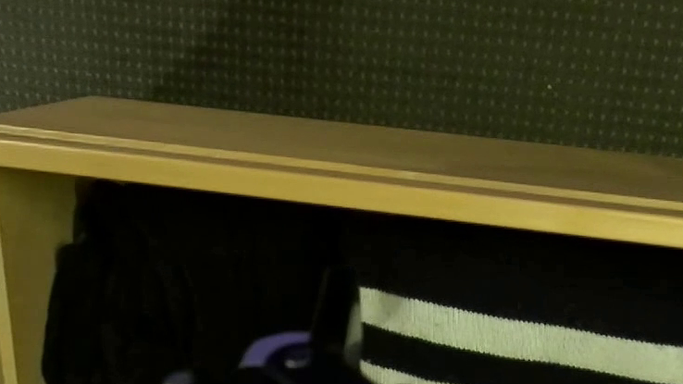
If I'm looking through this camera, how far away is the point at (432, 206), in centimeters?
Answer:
40.6 cm.
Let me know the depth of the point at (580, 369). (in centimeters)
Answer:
41.0 cm.
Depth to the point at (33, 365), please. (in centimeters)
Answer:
59.2 cm.
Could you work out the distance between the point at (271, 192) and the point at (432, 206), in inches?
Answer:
4.0 in.
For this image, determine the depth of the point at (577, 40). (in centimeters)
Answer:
106.5 cm.
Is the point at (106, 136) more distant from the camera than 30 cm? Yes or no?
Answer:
Yes.
